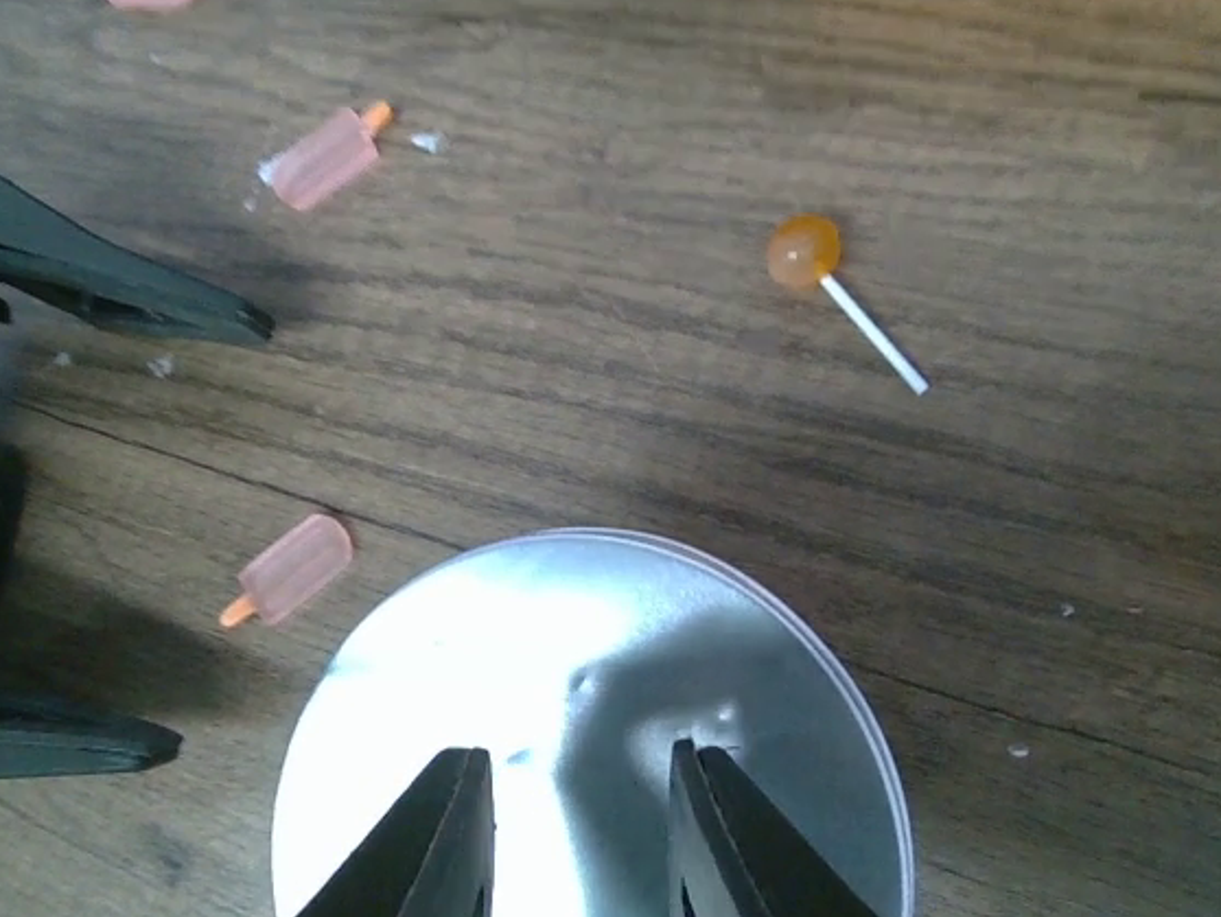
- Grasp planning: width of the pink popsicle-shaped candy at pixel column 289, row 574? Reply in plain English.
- Something like 1.5 cm.
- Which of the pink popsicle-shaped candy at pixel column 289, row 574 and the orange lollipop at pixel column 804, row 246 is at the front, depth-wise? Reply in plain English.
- Pretty sure it's the orange lollipop.
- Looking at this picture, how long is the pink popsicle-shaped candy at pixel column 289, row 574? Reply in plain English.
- Maybe 3.7 cm.
